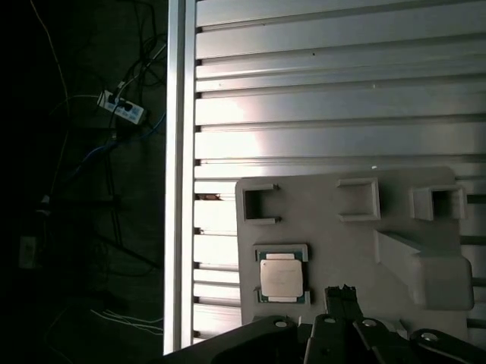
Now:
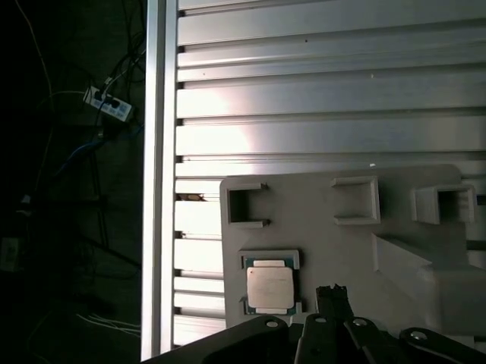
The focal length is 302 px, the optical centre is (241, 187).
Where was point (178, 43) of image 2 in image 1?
[196, 57]
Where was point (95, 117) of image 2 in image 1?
[108, 120]
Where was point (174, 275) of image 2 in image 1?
[193, 267]
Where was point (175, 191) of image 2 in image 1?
[194, 191]
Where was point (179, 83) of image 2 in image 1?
[197, 93]
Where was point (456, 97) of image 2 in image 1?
[450, 105]
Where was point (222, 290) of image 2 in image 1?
[237, 281]
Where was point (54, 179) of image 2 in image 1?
[69, 180]
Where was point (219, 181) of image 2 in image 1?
[234, 182]
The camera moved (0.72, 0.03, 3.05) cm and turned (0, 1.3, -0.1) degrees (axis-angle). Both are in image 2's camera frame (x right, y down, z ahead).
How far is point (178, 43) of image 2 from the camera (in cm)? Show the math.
Same point in image 1: (196, 57)
Lens distortion: small
With the camera's turn undone = (196, 57) rotated by (0, -1.3, 0.1) degrees = (189, 56)
Shift in y = 56 - 43 = 13 px
Pixels from centre = 56 - 187 = -131 px
Depth = (focal length * move down - pixels from centre * move ahead) / shift = (302 * 0.03 - (-131) * 3.05) / 13 = (9.06 - (-399.55)) / 13 = 408.61 / 13 = 31.4 cm
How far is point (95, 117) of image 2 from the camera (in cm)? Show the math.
Same point in image 1: (108, 120)
Lens distortion: small
With the camera's turn undone = (108, 120) rotated by (0, -1.3, 0.1) degrees = (100, 119)
Shift in x = 100 - 95 = 5 px, too small to triangulate
Depth: about 115.0 cm
